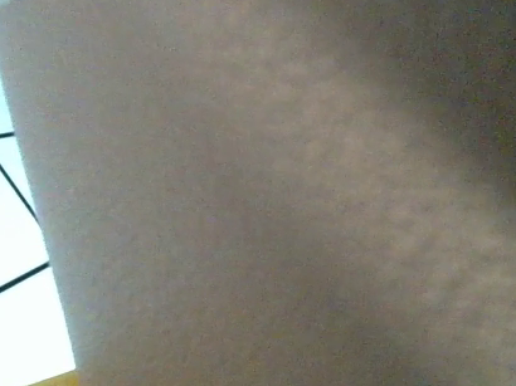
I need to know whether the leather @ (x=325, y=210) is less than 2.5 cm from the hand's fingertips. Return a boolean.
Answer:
false
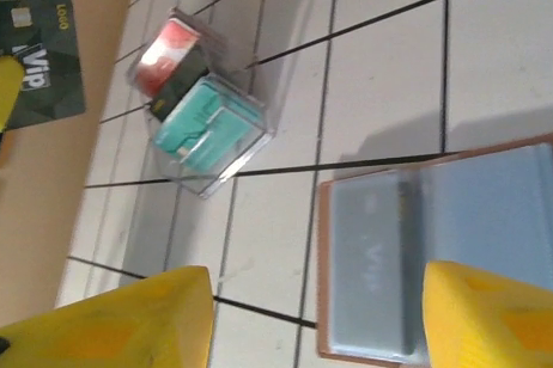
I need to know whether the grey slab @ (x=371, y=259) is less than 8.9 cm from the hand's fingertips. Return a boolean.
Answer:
false
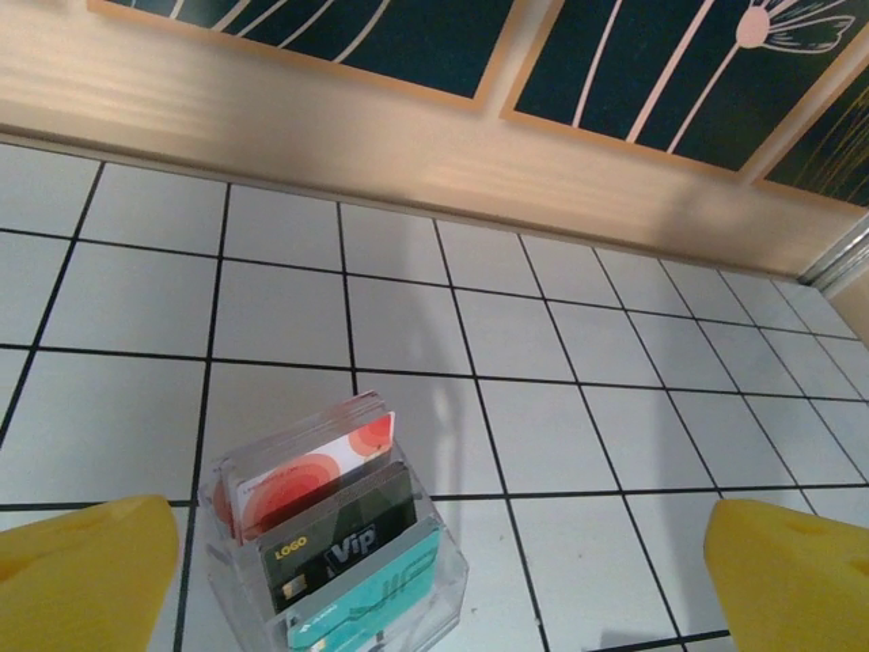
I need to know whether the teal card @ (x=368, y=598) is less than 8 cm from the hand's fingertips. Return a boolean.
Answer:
false
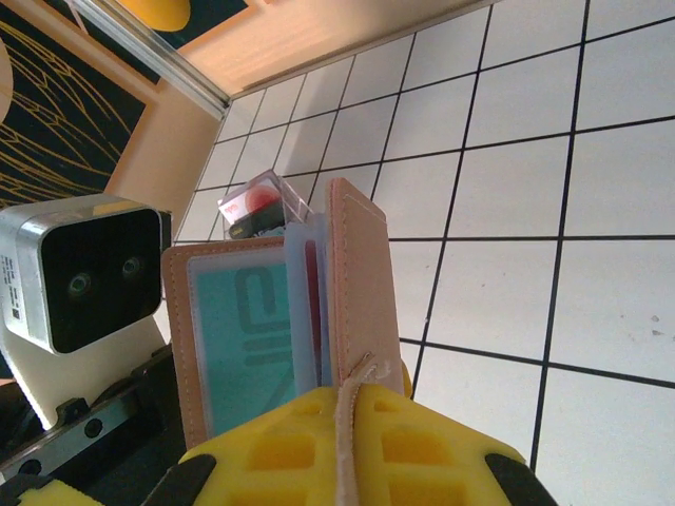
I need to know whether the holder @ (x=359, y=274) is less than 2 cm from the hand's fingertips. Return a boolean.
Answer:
false
